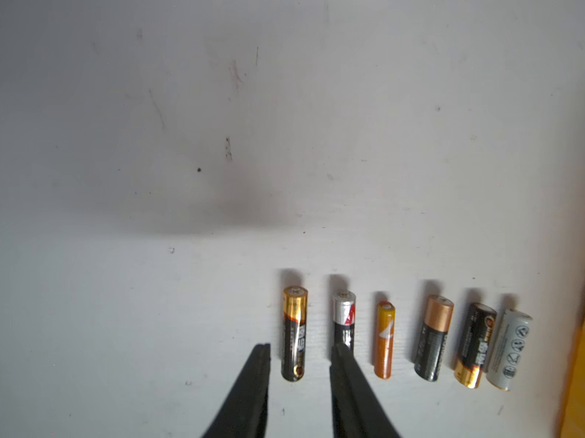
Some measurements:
<question>7 cm: is the table near (x=183, y=152) farther than that from the camera?</question>
<answer>yes</answer>
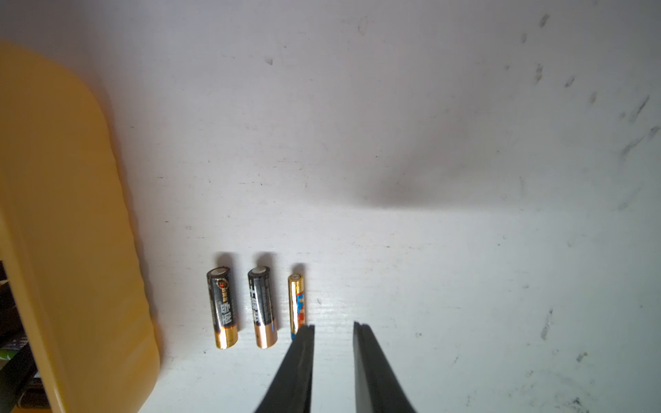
<question>8 cm: is point (x=100, y=304) farther than that from the camera?</question>
<answer>yes</answer>
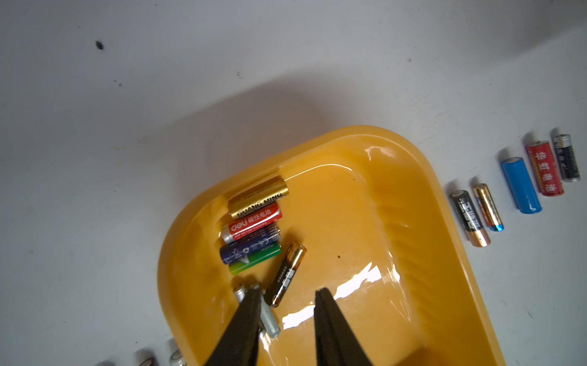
<question>30 cm: is the storage box near (x=398, y=253) farther than that from the camera?</question>
<answer>no</answer>
